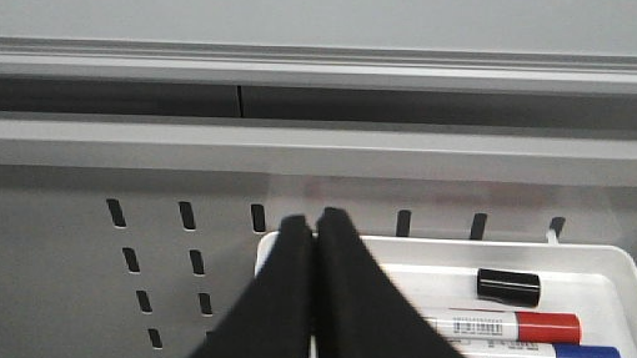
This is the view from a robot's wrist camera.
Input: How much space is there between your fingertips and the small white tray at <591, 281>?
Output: 27.8 cm
